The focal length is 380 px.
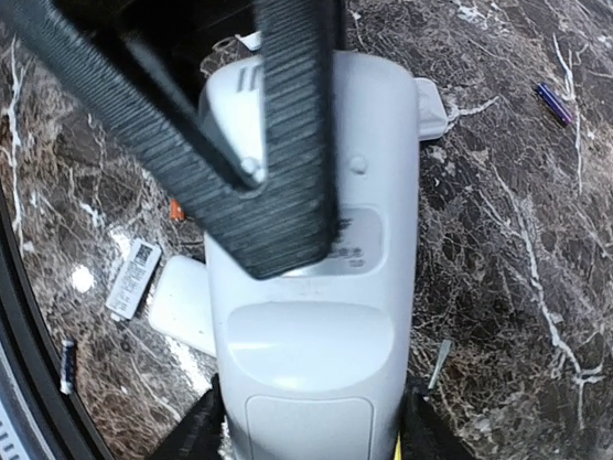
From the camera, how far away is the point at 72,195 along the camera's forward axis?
26.6cm

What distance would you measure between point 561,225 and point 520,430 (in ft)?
0.526

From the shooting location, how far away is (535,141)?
0.867 ft

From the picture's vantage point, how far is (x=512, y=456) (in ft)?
0.713

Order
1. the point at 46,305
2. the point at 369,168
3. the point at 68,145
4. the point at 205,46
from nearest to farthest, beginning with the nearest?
the point at 369,168
the point at 205,46
the point at 46,305
the point at 68,145

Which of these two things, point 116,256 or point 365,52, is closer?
point 116,256

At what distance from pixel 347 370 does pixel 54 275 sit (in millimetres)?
277

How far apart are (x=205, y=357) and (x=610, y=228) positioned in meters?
0.336

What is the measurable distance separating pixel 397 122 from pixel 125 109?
1.84 inches

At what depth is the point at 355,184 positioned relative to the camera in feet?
0.214

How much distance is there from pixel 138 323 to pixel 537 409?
0.982 ft

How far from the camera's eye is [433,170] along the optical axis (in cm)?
26.2

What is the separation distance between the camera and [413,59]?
281 mm

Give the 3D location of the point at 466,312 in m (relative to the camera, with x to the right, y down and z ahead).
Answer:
(0.111, 0.058, 0.241)

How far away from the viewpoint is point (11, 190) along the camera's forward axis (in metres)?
0.270

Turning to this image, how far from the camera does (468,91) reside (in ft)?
0.900

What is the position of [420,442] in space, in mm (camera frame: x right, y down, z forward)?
(26, 50, 76)

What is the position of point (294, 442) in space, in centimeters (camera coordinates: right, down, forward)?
(-0.3, 4.9, 7.8)

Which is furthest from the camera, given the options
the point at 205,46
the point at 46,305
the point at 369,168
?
the point at 46,305

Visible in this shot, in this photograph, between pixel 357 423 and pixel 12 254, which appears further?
pixel 12 254

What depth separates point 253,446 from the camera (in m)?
0.080

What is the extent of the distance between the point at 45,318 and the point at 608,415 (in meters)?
0.465

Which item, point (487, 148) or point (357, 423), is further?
point (487, 148)
